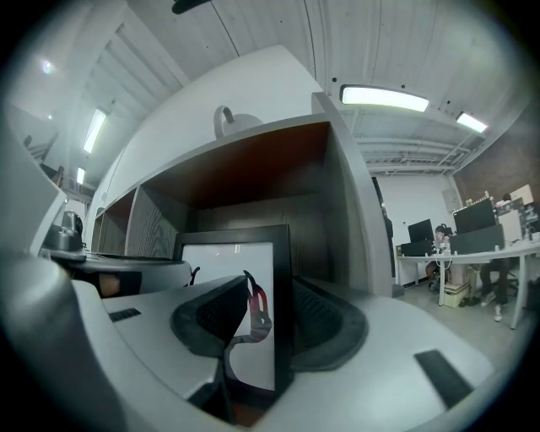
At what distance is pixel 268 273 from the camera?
0.107 meters

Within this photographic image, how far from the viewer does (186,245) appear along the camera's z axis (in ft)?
0.475

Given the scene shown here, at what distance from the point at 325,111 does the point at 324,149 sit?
0.034m

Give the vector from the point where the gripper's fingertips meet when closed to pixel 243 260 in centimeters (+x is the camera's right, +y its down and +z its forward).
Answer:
(-1.8, -1.0, 0.8)

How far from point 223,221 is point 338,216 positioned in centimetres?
20.0

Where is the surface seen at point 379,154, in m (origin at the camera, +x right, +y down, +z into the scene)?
(2.197, -1.203, 1.954)

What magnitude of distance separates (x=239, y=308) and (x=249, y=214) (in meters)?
0.159

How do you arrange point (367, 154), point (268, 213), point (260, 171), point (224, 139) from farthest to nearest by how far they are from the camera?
point (367, 154) → point (268, 213) → point (260, 171) → point (224, 139)

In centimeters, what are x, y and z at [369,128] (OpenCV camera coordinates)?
(163.4, -140.5, 152.3)

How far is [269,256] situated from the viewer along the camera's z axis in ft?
0.360

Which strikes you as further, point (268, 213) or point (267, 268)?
point (268, 213)

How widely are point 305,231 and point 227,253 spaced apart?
12.1 cm

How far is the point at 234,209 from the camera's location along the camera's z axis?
236mm

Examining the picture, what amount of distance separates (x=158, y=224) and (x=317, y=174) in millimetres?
246

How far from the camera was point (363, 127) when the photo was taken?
1534 millimetres

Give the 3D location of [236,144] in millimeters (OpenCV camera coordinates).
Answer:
(-29, -60, 100)

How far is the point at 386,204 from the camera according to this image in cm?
218.4

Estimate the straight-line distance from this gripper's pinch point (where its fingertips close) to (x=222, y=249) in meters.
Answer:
0.049

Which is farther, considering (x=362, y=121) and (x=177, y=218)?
(x=362, y=121)

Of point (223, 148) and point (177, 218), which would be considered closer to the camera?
point (223, 148)

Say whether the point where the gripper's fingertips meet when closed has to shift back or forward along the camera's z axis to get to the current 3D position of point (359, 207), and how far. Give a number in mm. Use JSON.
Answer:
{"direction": "back", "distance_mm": 44}

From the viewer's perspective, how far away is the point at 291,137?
9.5 centimetres

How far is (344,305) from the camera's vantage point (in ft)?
0.153

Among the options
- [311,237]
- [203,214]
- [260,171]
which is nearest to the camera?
[260,171]

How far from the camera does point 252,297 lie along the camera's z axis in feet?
0.346

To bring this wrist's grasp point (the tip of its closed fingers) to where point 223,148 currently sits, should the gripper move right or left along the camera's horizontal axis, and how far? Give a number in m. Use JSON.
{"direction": "left", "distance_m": 0.035}

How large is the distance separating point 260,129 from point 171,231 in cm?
21.4
